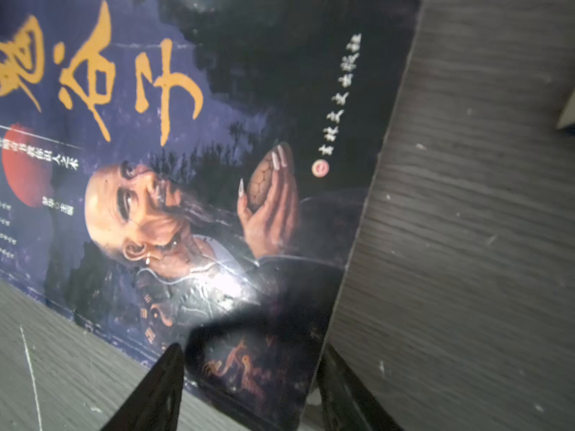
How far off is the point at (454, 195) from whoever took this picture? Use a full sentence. The picture puts the point at (454, 195) at a depth of 9.3 centimeters.
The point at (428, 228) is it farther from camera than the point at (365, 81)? Yes.
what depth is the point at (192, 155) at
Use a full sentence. The camera sees the point at (192, 155) at a depth of 8.3 centimeters.
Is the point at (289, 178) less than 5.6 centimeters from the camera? No.
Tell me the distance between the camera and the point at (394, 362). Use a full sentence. The point at (394, 362) sits 9.5 centimeters from the camera.
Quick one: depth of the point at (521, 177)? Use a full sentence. The range from the camera to the point at (521, 177) is 9.0 centimeters.
